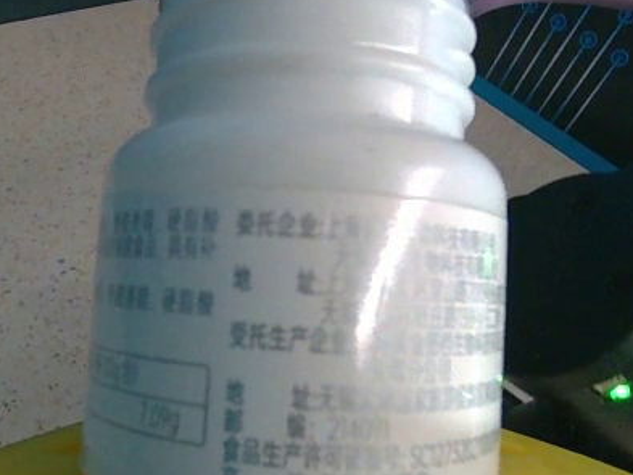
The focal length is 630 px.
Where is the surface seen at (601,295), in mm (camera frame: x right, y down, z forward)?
(63, 13, 145)

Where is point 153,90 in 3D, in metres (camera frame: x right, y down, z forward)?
(-0.017, -0.016, 0.066)

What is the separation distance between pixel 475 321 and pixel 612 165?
2.361 feet

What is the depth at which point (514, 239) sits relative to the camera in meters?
0.17

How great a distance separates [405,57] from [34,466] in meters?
0.06

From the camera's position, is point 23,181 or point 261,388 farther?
point 23,181

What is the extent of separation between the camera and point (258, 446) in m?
0.05

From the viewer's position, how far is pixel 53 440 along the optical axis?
0.253ft

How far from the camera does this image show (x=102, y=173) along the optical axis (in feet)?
1.43

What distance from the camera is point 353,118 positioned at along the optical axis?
0.191 ft

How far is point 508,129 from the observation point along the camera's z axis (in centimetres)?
67.3

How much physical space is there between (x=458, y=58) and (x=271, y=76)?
0.071 feet

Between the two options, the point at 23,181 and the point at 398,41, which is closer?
the point at 398,41

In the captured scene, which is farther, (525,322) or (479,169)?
(525,322)

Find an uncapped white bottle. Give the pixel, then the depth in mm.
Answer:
(310, 272), 54 mm

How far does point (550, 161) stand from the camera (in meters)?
0.65

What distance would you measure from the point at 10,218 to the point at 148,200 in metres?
0.37

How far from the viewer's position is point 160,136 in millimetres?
61
